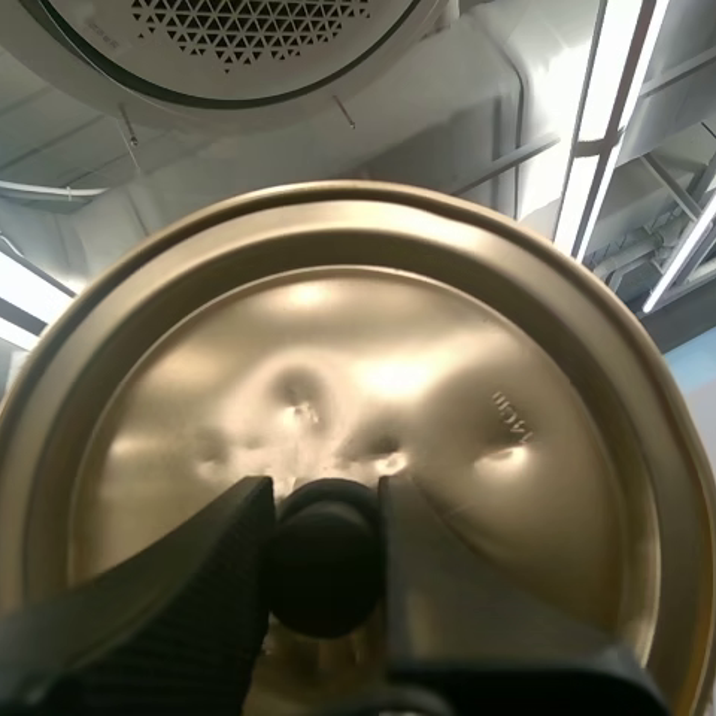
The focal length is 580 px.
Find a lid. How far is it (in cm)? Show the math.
Pixel: (343, 328)
Endpoints: (16, 381), (708, 472)
Size in pixels = √((708 − 16)² + (472 − 381)²) = 698 px
True size ≈ 16.0 cm
Distance = focal length × true size / size in pixels = 580 × 16.0 / 698 = 13.3 cm
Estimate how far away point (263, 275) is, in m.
0.145
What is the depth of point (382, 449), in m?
0.140
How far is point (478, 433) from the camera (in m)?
0.139
